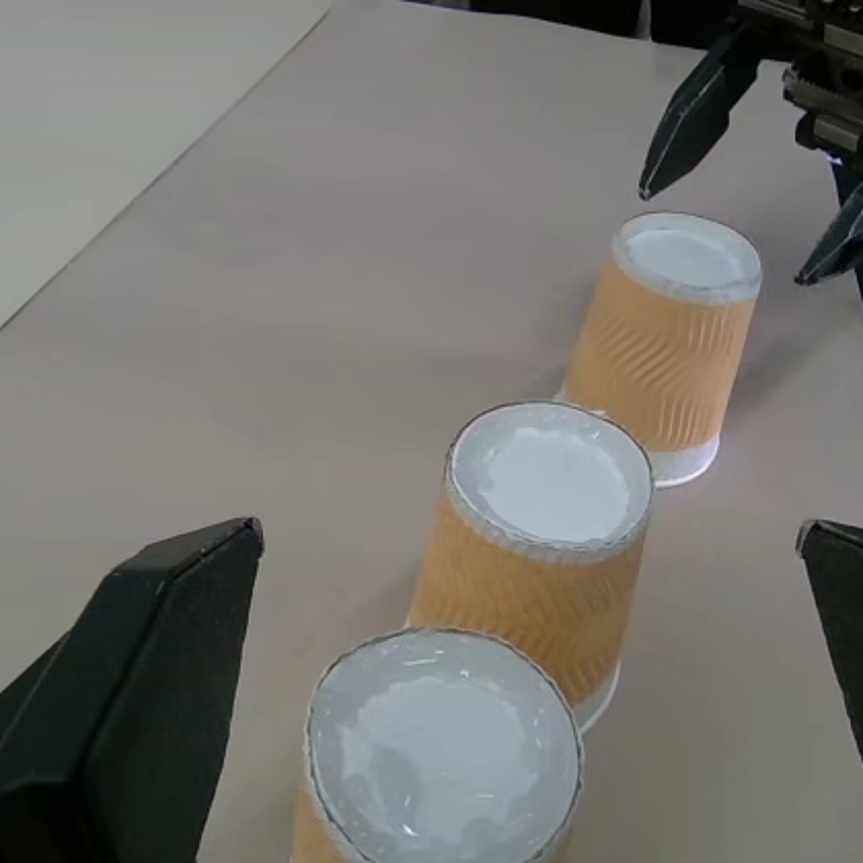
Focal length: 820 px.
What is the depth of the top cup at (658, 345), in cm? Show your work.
Real size ~ 5.8 cm
Edge pixels: (584, 326), (737, 366)
Size in the image = sqrt((737 - 584)**2 + (366 - 326)**2) = 158 px
Depth = focal length * real size / size in the image = 820 * 5.8 / 158 = 30.1 cm
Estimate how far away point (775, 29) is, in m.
0.294
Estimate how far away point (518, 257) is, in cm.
42.2
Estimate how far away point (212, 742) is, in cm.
8.5
